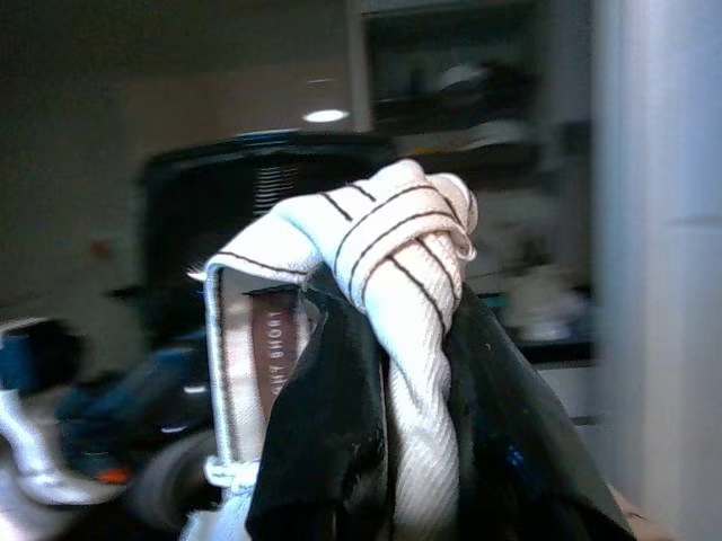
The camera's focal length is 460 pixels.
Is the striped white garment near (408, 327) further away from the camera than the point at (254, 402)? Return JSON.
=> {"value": false}
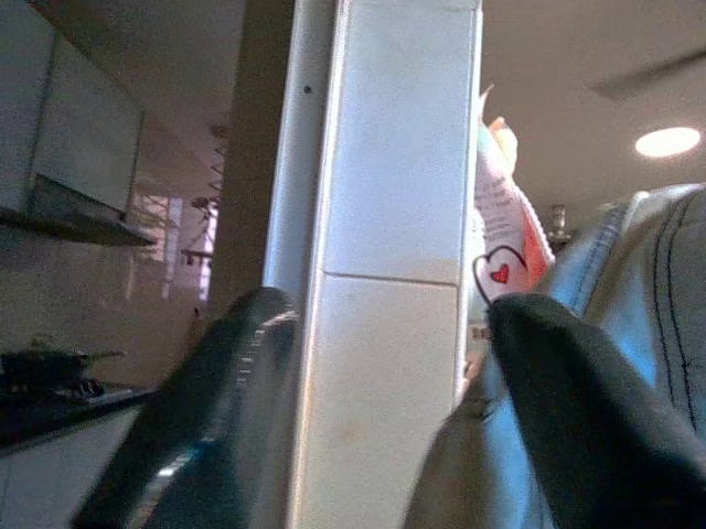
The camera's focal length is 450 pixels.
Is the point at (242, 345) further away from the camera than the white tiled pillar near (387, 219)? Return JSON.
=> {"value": false}
